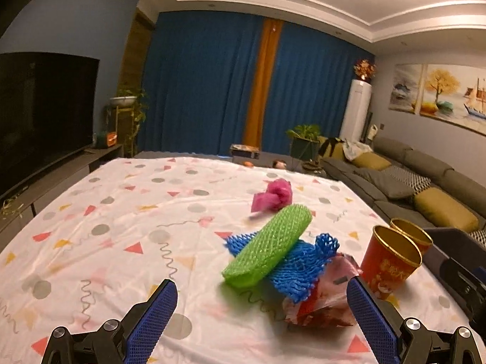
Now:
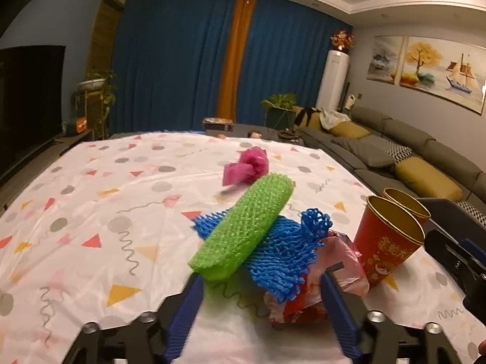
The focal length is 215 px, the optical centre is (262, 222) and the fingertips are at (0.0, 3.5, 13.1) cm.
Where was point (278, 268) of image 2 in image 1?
[295, 278]
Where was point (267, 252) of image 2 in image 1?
[287, 267]
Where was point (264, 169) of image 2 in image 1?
[288, 199]
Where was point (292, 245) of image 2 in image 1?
[307, 262]
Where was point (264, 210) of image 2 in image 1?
[287, 233]
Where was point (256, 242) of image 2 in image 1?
[279, 258]
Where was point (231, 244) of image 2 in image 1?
[259, 258]
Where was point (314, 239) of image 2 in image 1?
[324, 257]
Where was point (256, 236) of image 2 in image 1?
[280, 253]
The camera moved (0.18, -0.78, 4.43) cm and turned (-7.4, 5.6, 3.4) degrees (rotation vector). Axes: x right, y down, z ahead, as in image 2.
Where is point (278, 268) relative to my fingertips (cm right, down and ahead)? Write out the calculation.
In image 1: (295, 278)
Lens distortion: too large to triangulate
Depth by eye ≈ 14.6 cm
Right of the camera = (x − centre x) × depth ÷ focal length = (278 − 262) × 14.6 ÷ 215 = 1.1 cm
Down from the camera = (y − centre y) × depth ÷ focal length = (268 − 222) × 14.6 ÷ 215 = 3.1 cm
From the fingertips = (right, down, depth) − fingertips = (1.1, 3.1, 14.6) − (0.0, 3.5, 13.1) = (1.1, -0.4, 1.5) cm
Would closing now pinch that exact spot? no
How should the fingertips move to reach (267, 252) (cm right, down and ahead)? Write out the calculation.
In image 1: (287, 267)
Lens distortion: small
Corrected for the turn = (287, 267) rotated by (7.4, -5.6, -3.4) degrees = (267, 238)
Shift in y = 238 − 252 = -14 px
Pixels from centre = 238 − 222 = 16 px
Depth = (focal length × move down − pixels from centre × move ahead) ÷ shift = (215 × (-0.78) − 16 × 4.43) ÷ (-14) = (-167.7 − 70.88) ÷ (-14) = -238.58 ÷ (-14) = 17.0 cm
Right of the camera = (x − centre x) × depth ÷ focal length = (267 − 262) × 17.0 ÷ 215 = 0.4 cm
Down from the camera = (y − centre y) × depth ÷ focal length = (252 − 222) × 17.0 ÷ 215 = 2.4 cm
From the fingertips = (right, down, depth) − fingertips = (0.4, 2.4, 17.0) − (0.0, 3.5, 13.1) = (0.4, -1.1, 3.9) cm
Would closing now pinch that exact spot? no
